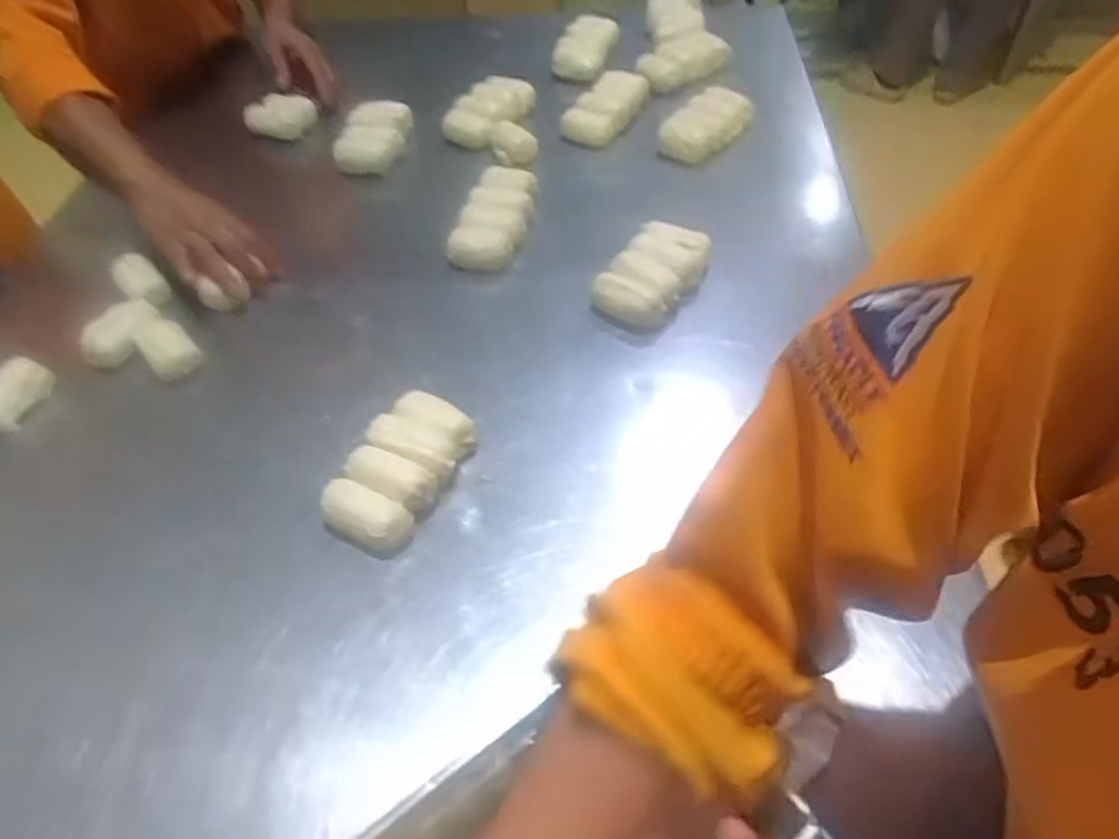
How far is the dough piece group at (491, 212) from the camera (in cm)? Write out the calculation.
Edge pixels: (519, 168), (470, 271)
Actual size ≈ 13.7 cm
Apparent size = sqrt((519 - 470)^2 + (271 - 168)^2) = 114 px
Focal length ≈ 710 px
Distance from the camera = focal length * actual size / apparent size = 710 * 13.7 / 114 = 85.3 cm
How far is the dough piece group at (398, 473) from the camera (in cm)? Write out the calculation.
Edge pixels: (447, 401), (347, 541)
Actual size ≈ 15.1 cm
Apparent size = sqrt((447 - 347)^2 + (541 - 401)^2) = 172 px
Distance from the camera = focal length * actual size / apparent size = 710 * 15.1 / 172 = 62.3 cm
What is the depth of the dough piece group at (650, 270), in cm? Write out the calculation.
Edge pixels: (694, 230), (614, 322)
Actual size ≈ 13.2 cm
Apparent size = sqrt((694 - 614)^2 + (322 - 230)^2) = 122 px
Distance from the camera = focal length * actual size / apparent size = 710 * 13.2 / 122 = 76.8 cm
